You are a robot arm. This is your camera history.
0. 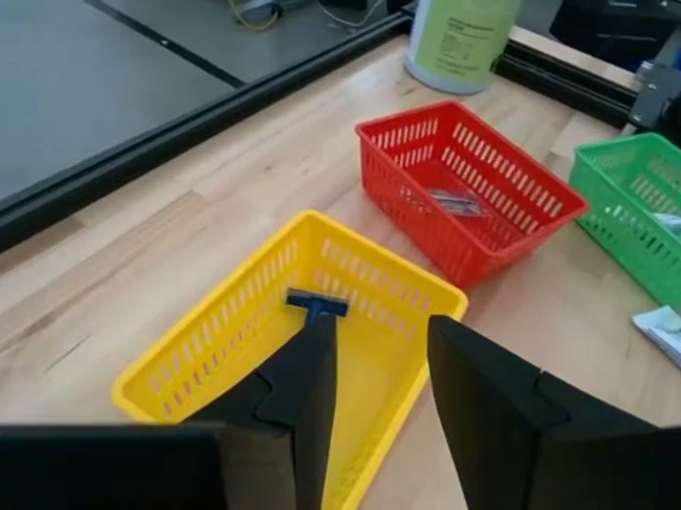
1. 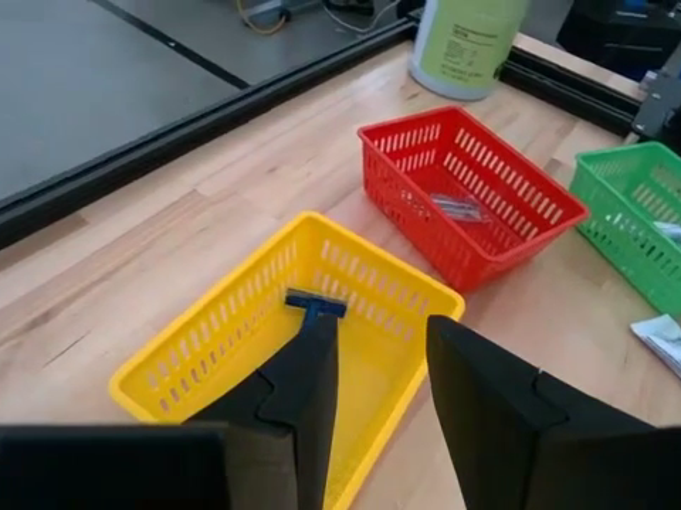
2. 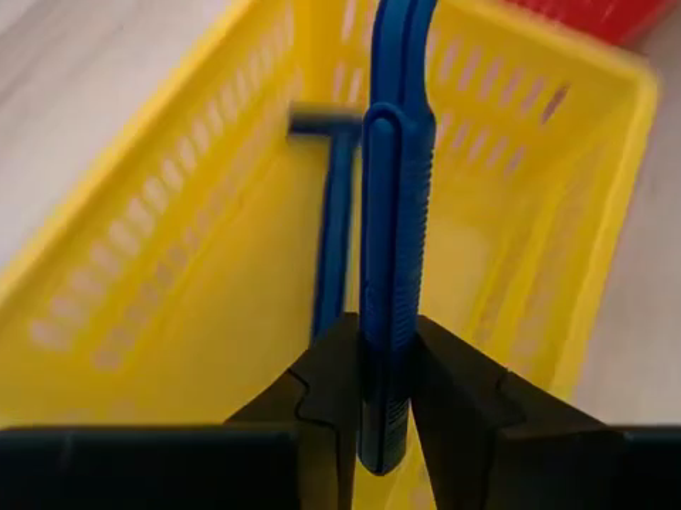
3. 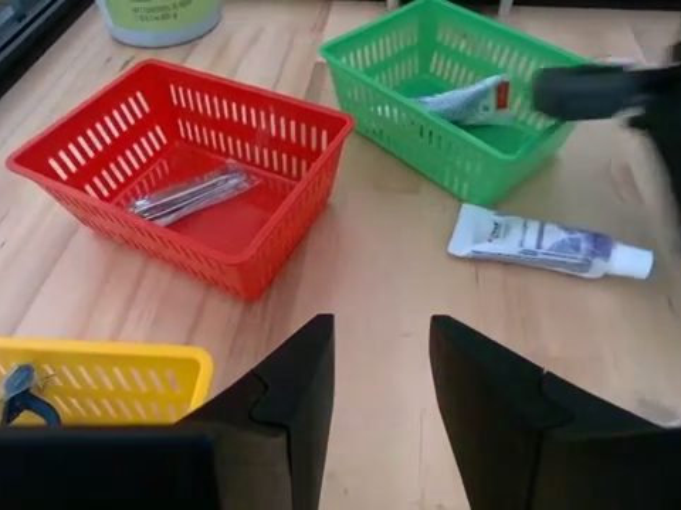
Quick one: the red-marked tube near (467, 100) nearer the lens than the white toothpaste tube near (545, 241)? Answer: No.
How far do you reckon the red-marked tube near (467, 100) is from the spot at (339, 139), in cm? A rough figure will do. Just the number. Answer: 12
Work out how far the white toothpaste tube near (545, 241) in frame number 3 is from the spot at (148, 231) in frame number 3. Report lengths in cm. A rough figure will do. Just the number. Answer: 21
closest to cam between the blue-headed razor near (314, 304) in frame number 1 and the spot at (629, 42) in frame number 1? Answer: blue-headed razor near (314, 304) in frame number 1
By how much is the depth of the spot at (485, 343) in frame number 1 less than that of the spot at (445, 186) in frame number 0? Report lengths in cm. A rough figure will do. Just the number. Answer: 32
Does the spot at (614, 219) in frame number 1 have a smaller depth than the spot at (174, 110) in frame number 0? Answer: Yes.
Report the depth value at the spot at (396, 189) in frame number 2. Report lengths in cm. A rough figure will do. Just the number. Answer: 8
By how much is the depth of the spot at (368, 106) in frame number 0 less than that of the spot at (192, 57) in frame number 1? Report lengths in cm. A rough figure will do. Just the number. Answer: 169
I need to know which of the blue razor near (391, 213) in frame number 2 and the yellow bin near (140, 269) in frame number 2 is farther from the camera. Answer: yellow bin
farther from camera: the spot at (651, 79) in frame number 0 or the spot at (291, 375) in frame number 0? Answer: spot at (651, 79) in frame number 0
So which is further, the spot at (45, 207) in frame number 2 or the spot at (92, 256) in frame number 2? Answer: spot at (45, 207) in frame number 2
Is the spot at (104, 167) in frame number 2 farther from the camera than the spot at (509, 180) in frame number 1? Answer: No.
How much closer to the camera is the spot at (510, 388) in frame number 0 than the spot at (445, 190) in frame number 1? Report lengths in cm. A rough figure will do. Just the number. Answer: 34
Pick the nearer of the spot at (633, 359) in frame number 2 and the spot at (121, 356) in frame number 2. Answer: spot at (121, 356) in frame number 2
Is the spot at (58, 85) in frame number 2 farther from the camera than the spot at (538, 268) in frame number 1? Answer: No.
